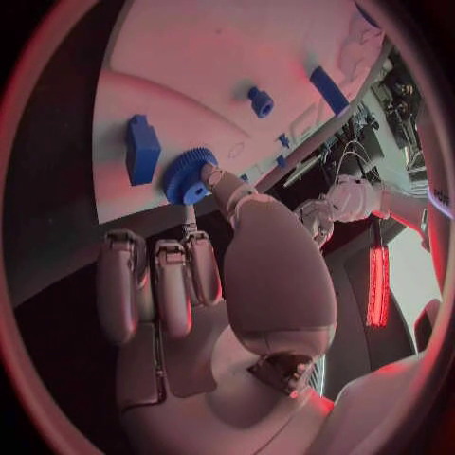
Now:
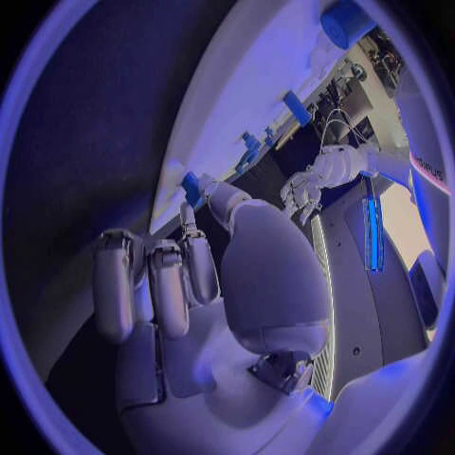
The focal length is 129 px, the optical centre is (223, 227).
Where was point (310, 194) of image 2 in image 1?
[321, 226]
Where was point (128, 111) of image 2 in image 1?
moved
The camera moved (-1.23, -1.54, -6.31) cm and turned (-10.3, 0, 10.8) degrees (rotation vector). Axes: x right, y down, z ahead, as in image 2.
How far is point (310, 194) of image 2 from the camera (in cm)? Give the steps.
Match in image 1: (321, 226)
Lens distortion: too large to triangulate
Estimated depth: about 33.6 cm
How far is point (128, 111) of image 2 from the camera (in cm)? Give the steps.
Match in image 1: it moved, so can't triangulate
Estimated depth: about 3.8 cm
